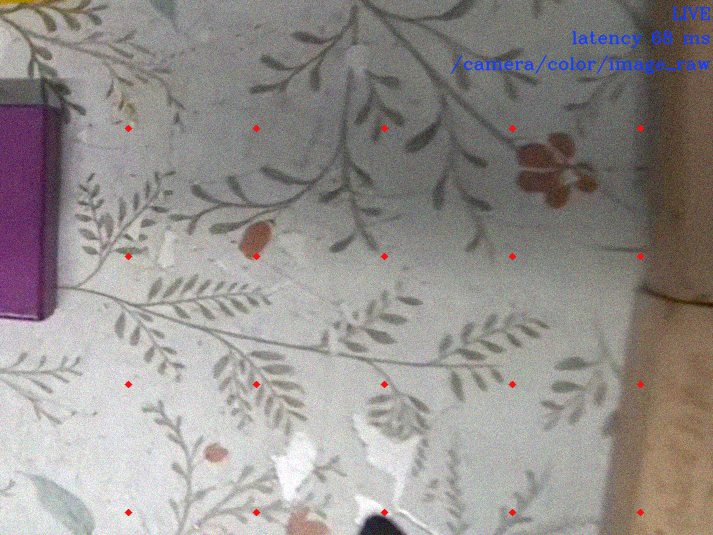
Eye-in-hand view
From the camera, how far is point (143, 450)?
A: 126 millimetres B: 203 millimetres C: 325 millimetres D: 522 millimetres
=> B
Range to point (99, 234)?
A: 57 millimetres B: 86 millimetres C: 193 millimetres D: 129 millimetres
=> C
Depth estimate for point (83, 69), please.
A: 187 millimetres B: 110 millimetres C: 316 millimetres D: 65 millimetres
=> A
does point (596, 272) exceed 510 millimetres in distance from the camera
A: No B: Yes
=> A
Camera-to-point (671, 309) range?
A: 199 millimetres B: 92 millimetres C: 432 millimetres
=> A
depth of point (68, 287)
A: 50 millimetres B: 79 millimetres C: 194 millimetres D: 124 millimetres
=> C
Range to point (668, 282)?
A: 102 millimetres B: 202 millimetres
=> B
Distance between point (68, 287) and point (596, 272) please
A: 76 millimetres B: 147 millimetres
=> B
